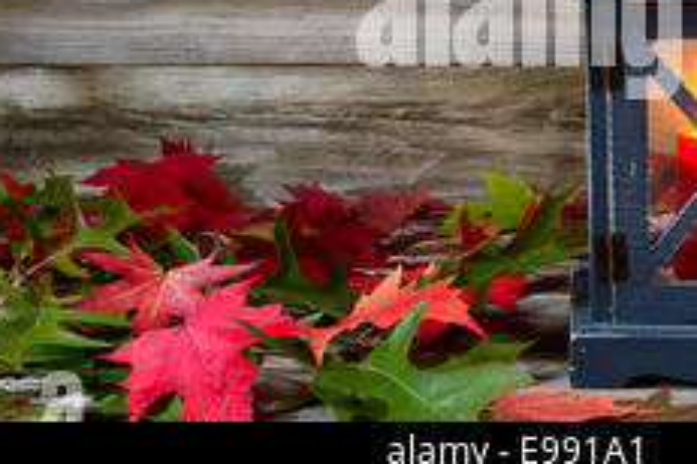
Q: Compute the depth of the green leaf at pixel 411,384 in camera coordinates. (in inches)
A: 22 inches.
